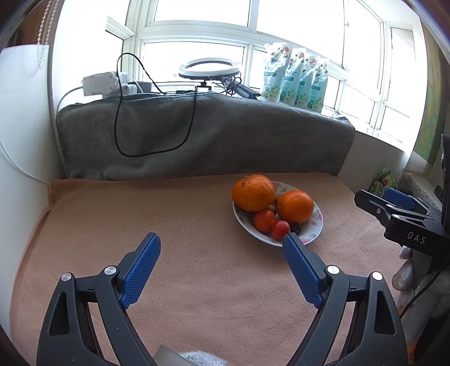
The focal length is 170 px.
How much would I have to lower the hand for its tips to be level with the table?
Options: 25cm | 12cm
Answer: 12cm
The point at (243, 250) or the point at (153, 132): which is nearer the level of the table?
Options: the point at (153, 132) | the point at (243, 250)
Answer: the point at (243, 250)
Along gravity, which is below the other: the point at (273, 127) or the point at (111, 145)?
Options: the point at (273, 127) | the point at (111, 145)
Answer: the point at (111, 145)
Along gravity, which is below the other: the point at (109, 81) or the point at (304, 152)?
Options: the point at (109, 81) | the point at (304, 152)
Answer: the point at (304, 152)
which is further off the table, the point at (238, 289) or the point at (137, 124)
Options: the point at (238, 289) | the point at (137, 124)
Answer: the point at (137, 124)
